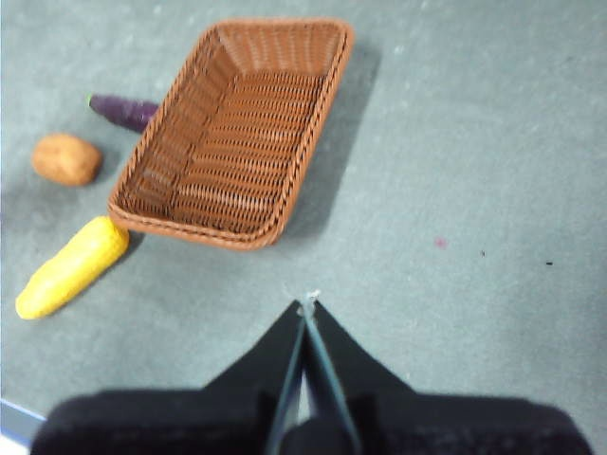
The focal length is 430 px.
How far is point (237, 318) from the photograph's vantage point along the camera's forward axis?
40.7 centimetres

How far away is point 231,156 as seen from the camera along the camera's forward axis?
0.49 meters

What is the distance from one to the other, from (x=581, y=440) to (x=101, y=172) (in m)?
0.58

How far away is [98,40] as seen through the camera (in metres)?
0.68

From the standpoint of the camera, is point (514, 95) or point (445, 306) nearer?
point (445, 306)

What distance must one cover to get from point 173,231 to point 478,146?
0.31 metres

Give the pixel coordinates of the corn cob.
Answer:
(72, 266)

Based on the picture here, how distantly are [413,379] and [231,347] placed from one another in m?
0.16

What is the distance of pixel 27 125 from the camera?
0.61 metres

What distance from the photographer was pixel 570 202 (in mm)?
388

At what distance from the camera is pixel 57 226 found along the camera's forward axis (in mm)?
513

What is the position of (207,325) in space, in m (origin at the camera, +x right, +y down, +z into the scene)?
(-0.100, 0.096, 0.412)

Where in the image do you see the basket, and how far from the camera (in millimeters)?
[238, 128], 513 millimeters

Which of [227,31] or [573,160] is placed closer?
[573,160]

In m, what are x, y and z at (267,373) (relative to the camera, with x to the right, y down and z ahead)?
(-0.009, 0.029, 0.084)

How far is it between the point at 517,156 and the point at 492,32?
17.9cm

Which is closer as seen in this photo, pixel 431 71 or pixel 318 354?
pixel 318 354

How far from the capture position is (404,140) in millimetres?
458

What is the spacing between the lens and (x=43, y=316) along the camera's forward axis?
0.46 meters
